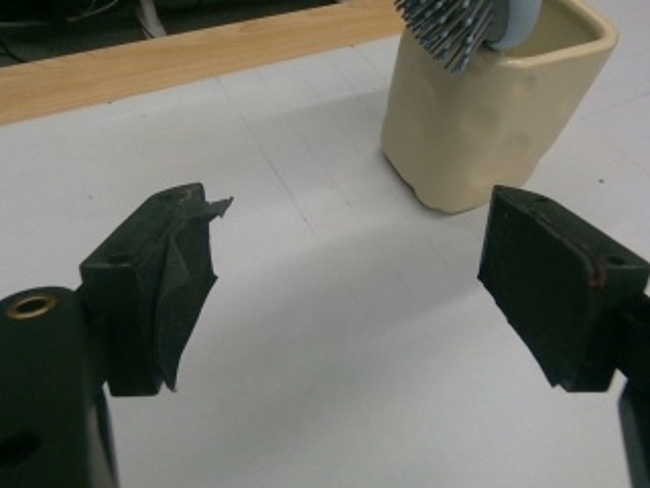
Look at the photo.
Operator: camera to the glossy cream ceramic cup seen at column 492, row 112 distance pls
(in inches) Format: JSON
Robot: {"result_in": 8.0}
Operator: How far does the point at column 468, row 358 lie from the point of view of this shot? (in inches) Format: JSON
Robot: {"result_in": 8.8}
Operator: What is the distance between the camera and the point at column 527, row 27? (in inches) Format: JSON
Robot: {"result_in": 6.5}
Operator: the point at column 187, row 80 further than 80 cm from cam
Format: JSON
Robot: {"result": false}
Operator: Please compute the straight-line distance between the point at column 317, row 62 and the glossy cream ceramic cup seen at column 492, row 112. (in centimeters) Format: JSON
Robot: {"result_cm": 19.7}
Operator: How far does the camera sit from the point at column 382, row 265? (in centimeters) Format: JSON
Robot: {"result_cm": 25.0}
